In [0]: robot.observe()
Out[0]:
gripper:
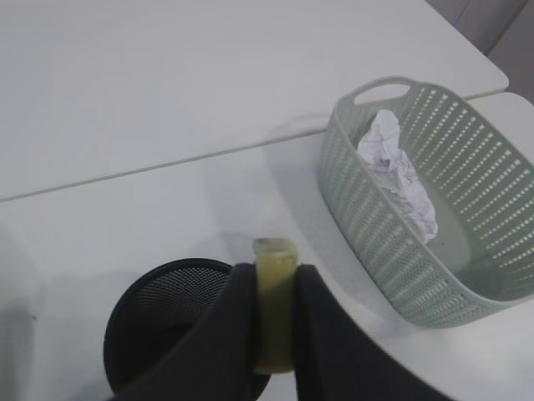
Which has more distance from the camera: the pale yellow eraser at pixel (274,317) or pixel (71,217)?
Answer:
Pixel (71,217) is deeper.
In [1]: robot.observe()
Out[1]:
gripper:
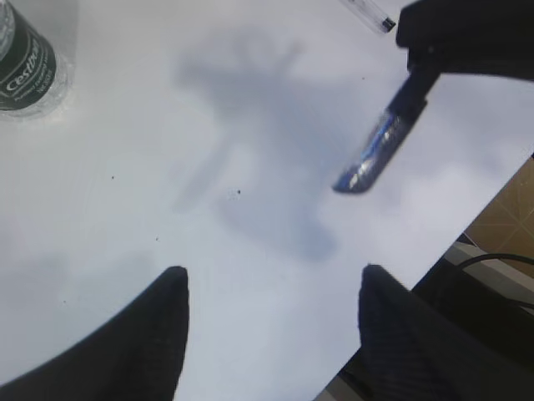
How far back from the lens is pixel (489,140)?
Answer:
Approximately 13.0 in.
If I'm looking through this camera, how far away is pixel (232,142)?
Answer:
Estimated at 12.4 in.
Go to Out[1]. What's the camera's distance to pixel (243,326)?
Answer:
It's roughly 12.0 in from the lens.
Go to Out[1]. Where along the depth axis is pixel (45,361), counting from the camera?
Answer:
The depth is 11.5 in.
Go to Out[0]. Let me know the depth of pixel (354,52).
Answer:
The depth is 22.6 in.
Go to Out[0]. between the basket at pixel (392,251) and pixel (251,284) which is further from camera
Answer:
The basket at pixel (392,251).
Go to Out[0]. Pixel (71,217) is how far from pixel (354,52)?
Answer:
Roughly 16.8 in in a straight line.
